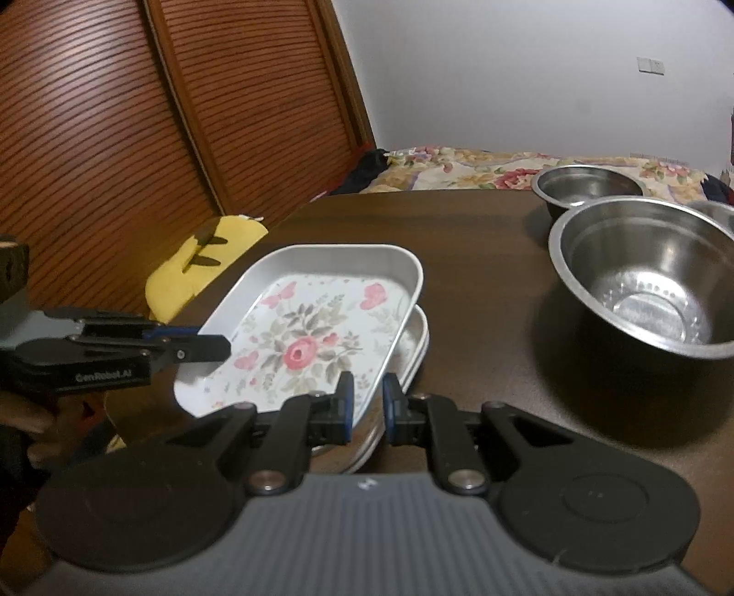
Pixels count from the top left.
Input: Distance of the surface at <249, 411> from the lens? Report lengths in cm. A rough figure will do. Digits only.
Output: 9
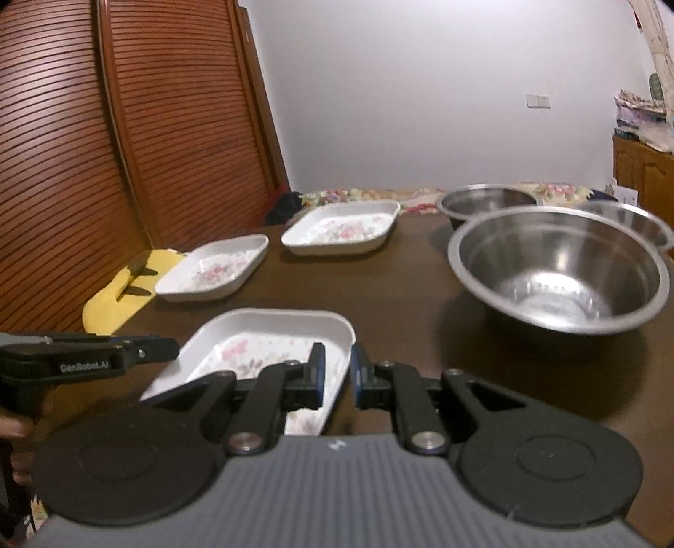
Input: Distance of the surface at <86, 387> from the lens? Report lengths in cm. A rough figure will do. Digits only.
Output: 23
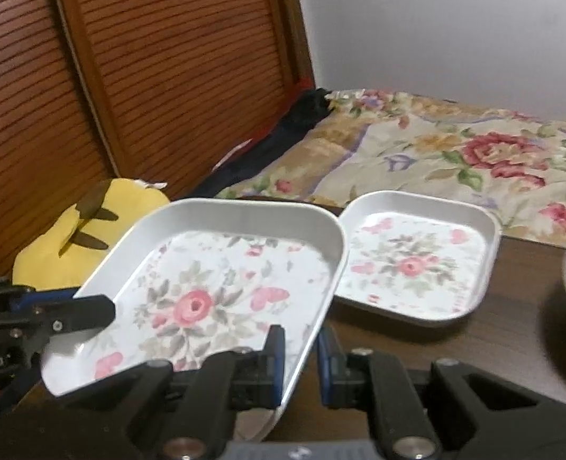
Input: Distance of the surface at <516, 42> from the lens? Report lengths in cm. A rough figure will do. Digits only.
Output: 149
